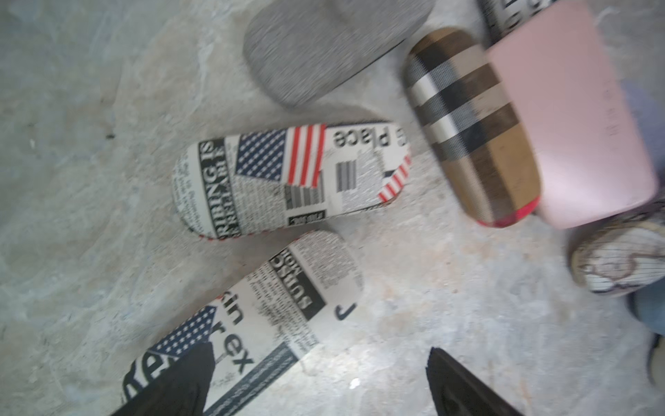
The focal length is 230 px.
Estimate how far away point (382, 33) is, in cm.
16.2
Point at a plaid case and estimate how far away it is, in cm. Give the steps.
Pixel: (474, 132)
Edges: (426, 35), (518, 220)
Size in the image = √((518 - 426)² + (220 - 35)²) = 207 px
Actual size ≈ 15.3 cm
Depth = focal length × actual size / size in the image = 230 × 15.3 / 207 = 17.0 cm
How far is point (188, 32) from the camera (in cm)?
16.4
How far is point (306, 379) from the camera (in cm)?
17.4
